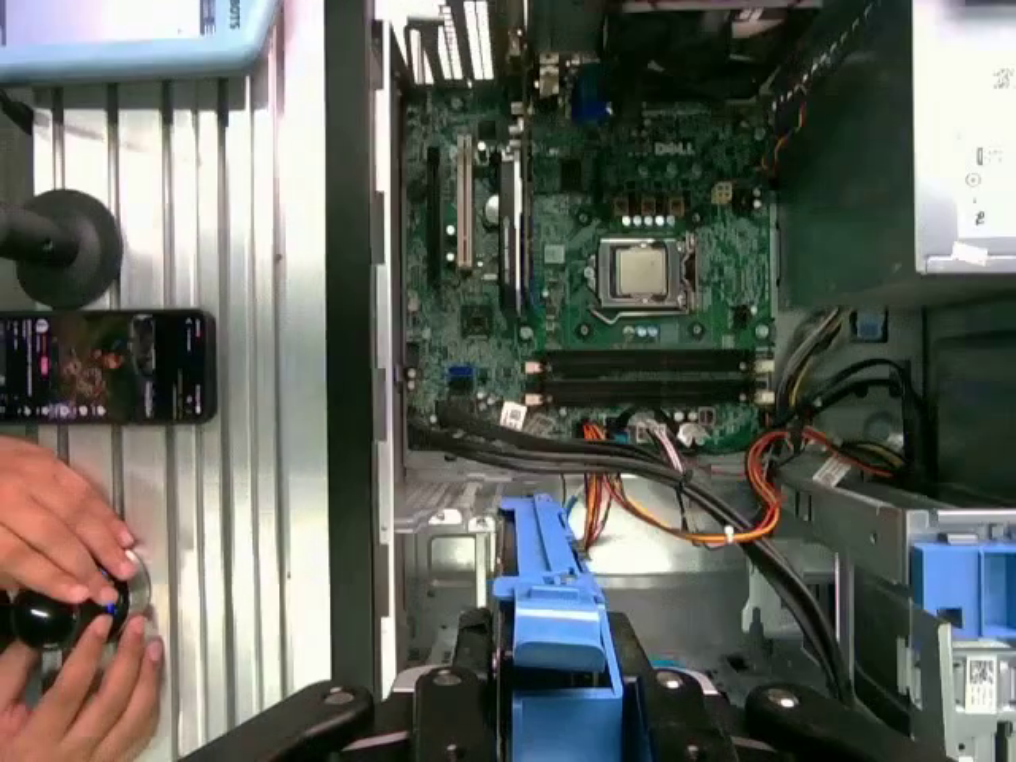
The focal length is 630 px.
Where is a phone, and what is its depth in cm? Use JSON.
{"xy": [118, 365], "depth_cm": 43.0}
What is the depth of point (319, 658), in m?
0.441
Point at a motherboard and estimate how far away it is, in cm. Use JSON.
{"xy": [588, 250], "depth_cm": 41.7}
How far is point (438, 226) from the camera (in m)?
0.415
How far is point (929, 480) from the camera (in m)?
0.400
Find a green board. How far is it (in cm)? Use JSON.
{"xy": [608, 181], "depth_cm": 41.8}
